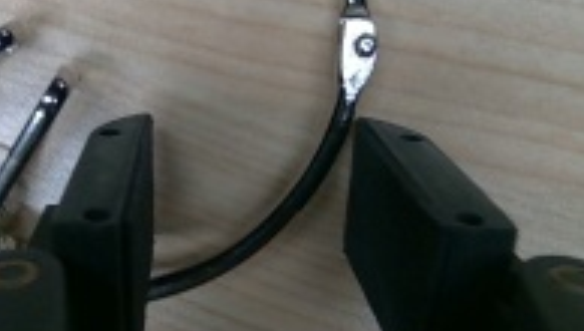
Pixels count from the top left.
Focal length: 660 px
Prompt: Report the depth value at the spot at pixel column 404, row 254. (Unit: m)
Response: Looks like 0.079 m.

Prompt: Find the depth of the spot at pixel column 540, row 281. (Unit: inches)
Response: About 2.8 in.

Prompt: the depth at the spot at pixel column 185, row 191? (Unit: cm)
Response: 11.0 cm, roughly.

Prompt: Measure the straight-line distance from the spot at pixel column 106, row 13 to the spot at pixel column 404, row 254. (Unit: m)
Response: 0.059 m

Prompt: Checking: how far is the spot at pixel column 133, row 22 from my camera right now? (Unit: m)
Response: Its depth is about 0.102 m.

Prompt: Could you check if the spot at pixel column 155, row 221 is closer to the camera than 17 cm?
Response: yes

